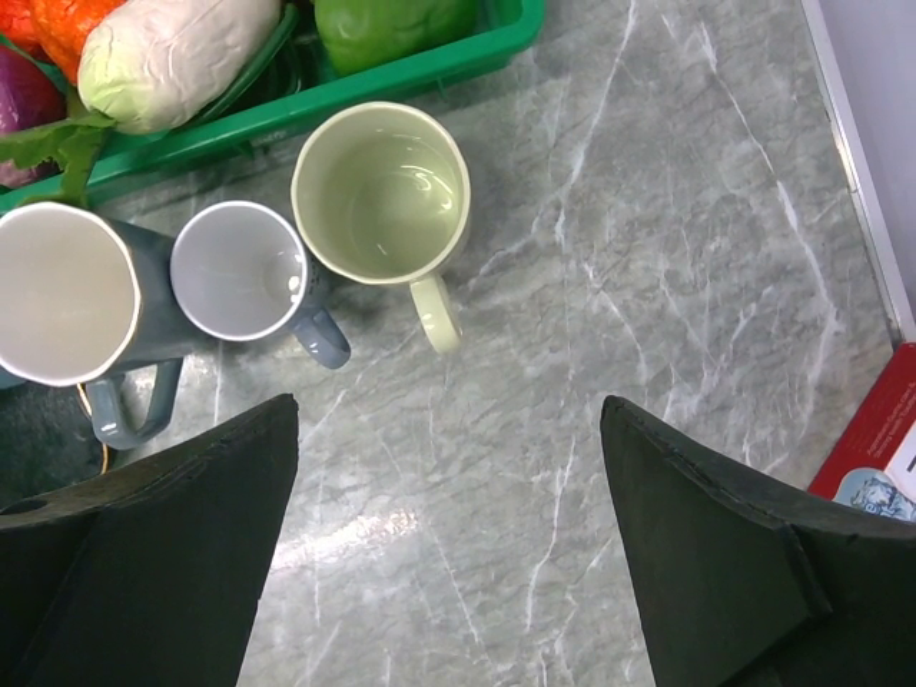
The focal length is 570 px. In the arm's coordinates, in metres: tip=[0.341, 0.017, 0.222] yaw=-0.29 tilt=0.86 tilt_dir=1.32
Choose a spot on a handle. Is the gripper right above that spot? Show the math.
Handle: pixel (431, 294)
Going straight down, the gripper lands at: (481, 362)
Gap right in the picture ≈ -0.021 m
Gap up in the picture ≈ 0.040 m
Picture right, in the arm's axes = (cos(yaw), sin(yaw)) = (cos(-0.29), sin(-0.29)) = (0.958, -0.286)
Picture up, in the arm's axes = (-sin(yaw), cos(yaw)) = (0.286, 0.958)
Move = gap right × picture right + gap up × picture up = -0.021 × (0.958, -0.286) + 0.040 × (0.286, 0.958) = (-0.009, 0.044) m
Target = tip + move = (0.341, 0.017) + (-0.009, 0.044) = (0.332, 0.061) m
Distance to move = √((-0.009)² + 0.044²) = 0.045 m
Lined up (within 0.02 m)? 0.045 ≥ 0.02, so no
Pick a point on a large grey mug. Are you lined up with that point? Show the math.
Large grey mug: pixel (90, 314)
Going straight down, the gripper lands at: (481, 362)
Gap right in the picture ≈ -0.186 m
Gap up in the picture ≈ 0.030 m
Picture right, in the arm's axes = (cos(yaw), sin(yaw)) = (cos(-0.29), sin(-0.29)) = (0.958, -0.286)
Picture up, in the arm's axes = (-sin(yaw), cos(yaw)) = (0.286, 0.958)
Move = gap right × picture right + gap up × picture up = -0.186 × (0.958, -0.286) + 0.030 × (0.286, 0.958) = (-0.170, 0.082) m
Target = tip + move = (0.341, 0.017) + (-0.170, 0.082) = (0.171, 0.099) m
Distance to move = √((-0.170)² + 0.082²) = 0.189 m
Lined up (within 0.02 m)? 0.189 ≥ 0.02, so no
